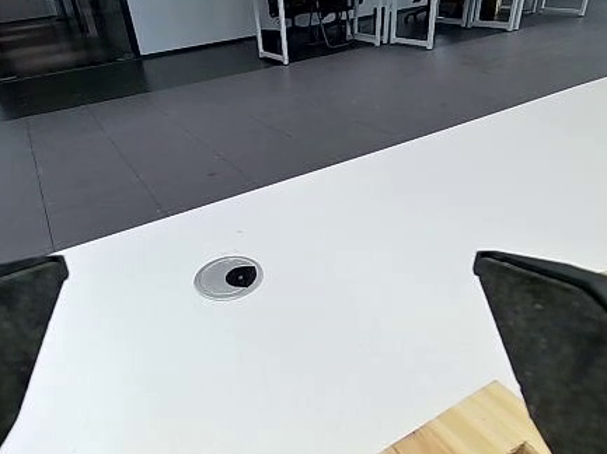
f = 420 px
Pick the nearer of the surface at (516, 348) and the surface at (346, 332).
=> the surface at (516, 348)
Distance, the surface at (346, 332) to the surface at (415, 157)? Answer in millimetres.
=> 337 mm
For my depth test, please say which of the surface at (529, 209) and the surface at (91, 421) is the farther object.
=> the surface at (529, 209)
Is the surface at (450, 384) further back in the scene than the surface at (415, 157)?
=> no
